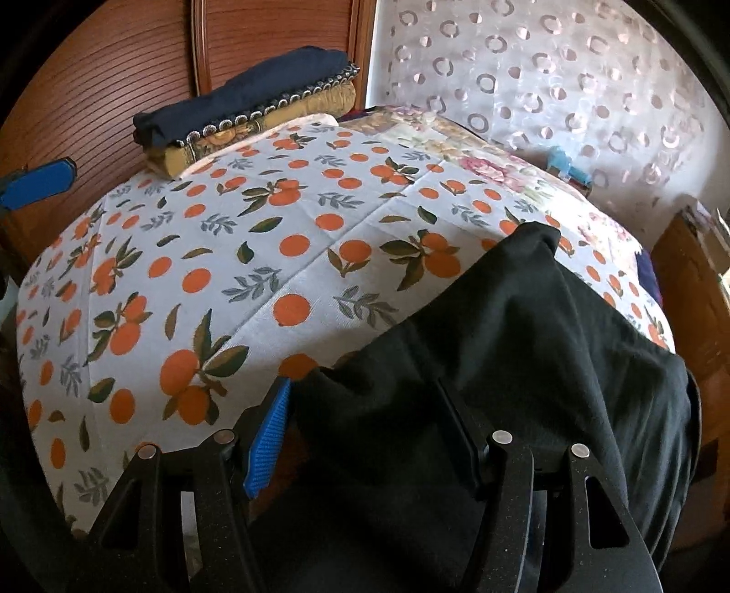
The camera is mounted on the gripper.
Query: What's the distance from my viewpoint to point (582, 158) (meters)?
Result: The camera is 1.195 meters from point (582, 158).
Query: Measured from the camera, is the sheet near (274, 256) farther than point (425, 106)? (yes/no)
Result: No.
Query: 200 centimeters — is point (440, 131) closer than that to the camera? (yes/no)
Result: Yes.
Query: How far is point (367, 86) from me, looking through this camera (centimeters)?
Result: About 163.4 centimeters from the camera.
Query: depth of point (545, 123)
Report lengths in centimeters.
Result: Point (545, 123) sits about 119.6 centimeters away.
